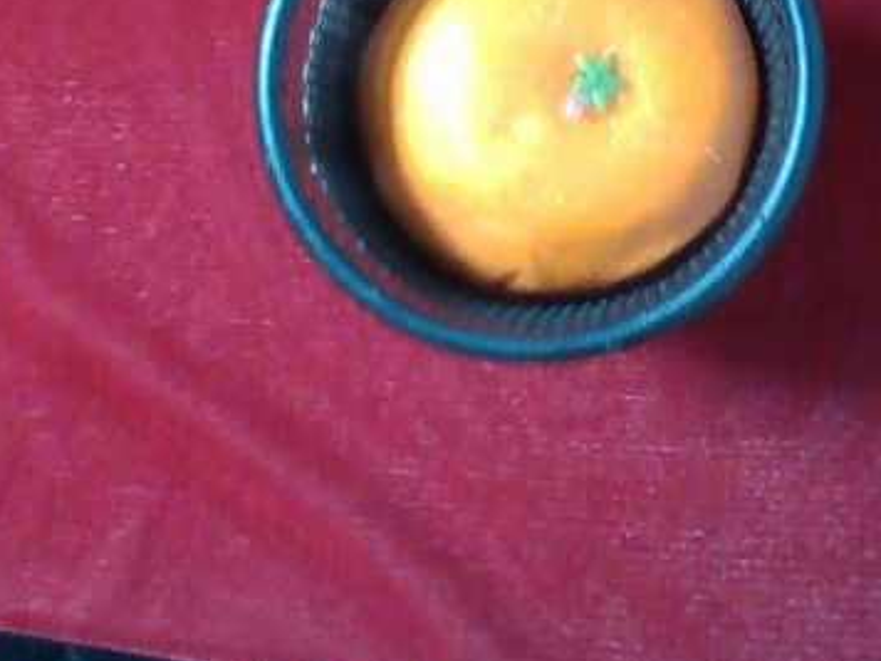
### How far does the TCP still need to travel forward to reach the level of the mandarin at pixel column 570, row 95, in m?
0.148 m

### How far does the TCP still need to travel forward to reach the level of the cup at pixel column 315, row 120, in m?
0.149 m

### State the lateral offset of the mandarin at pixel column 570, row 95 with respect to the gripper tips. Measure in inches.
1.8 in to the right

